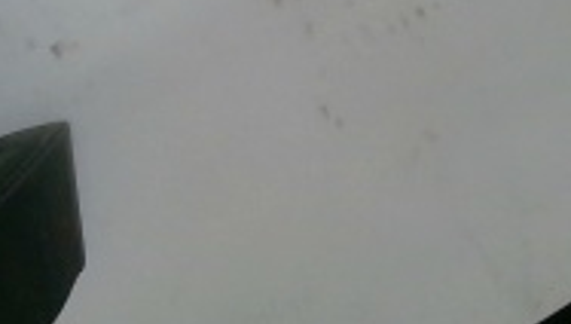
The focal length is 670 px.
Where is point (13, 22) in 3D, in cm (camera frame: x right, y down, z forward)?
(-14.0, -7.2, 33.8)

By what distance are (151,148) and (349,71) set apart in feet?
0.37

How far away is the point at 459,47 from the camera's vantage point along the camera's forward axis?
36.4 cm

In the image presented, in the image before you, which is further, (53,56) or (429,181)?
(429,181)

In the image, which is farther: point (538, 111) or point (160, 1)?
point (538, 111)

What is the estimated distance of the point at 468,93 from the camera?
1.201ft

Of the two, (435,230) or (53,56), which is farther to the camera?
(435,230)

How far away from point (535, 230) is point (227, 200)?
0.17 metres

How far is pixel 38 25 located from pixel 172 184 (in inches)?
4.24

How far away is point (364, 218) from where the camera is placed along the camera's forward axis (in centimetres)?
36.3

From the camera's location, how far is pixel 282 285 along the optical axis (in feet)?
1.18

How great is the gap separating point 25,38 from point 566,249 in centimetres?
31.6

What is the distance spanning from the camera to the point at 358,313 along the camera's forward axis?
366mm

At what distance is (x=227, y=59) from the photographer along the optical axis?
350mm

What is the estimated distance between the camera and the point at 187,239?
35.4 centimetres

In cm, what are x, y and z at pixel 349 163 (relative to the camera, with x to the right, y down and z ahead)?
(3.5, 0.0, 36.1)

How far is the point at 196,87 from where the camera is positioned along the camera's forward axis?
1.146 ft

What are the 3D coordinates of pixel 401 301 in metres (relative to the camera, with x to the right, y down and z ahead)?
(0.063, 0.075, 0.368)

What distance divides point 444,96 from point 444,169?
40 millimetres

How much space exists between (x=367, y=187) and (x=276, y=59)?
0.09 metres

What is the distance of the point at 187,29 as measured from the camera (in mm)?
347
